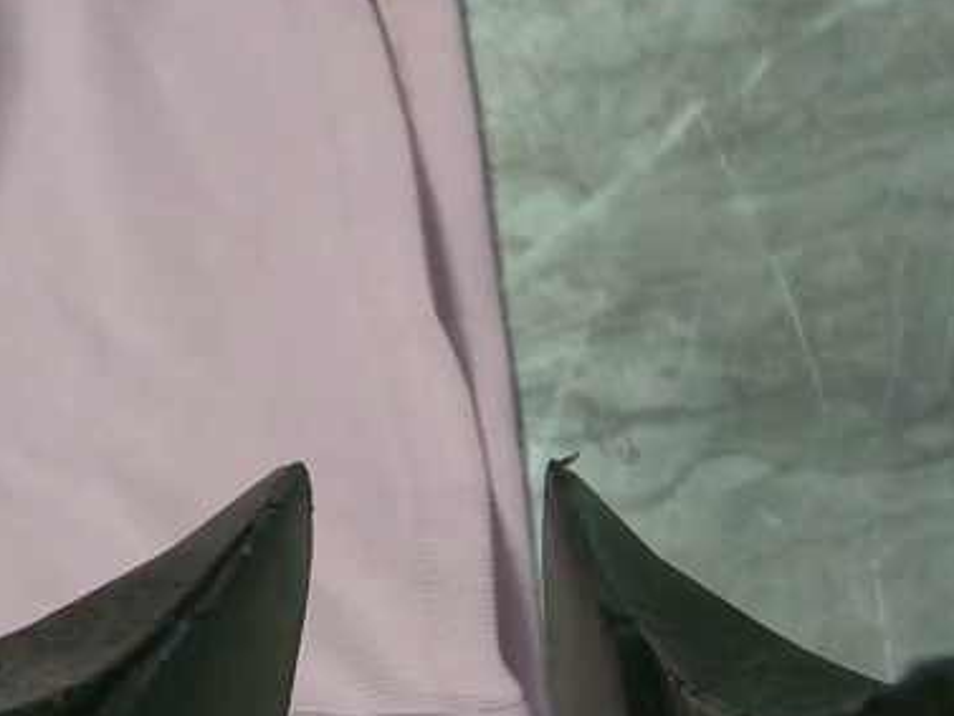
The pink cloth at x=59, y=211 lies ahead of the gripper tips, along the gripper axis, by 9.4cm.
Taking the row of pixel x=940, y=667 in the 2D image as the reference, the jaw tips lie above it.
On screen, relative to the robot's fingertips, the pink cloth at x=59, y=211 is higher.
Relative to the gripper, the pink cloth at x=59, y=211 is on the left.
